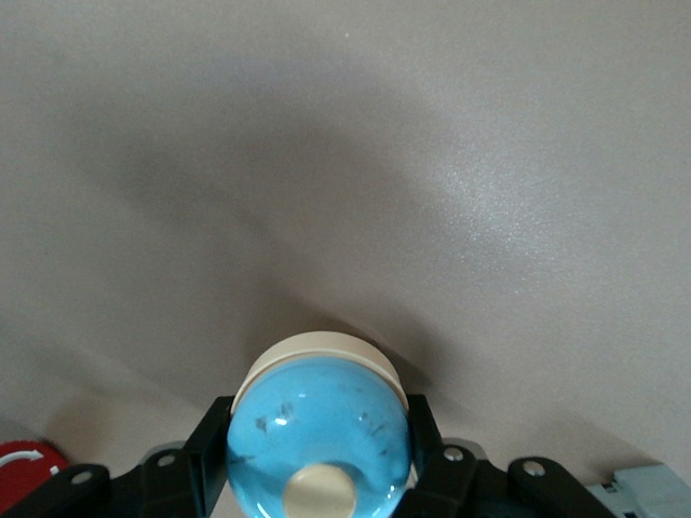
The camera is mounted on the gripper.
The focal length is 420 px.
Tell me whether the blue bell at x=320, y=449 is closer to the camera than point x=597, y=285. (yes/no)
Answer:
yes
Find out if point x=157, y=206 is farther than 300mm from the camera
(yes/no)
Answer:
no
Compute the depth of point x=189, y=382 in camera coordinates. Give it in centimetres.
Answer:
15.8
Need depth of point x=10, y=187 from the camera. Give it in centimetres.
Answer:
14.4
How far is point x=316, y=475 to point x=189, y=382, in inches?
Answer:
2.9
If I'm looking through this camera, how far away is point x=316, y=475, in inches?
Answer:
4.3
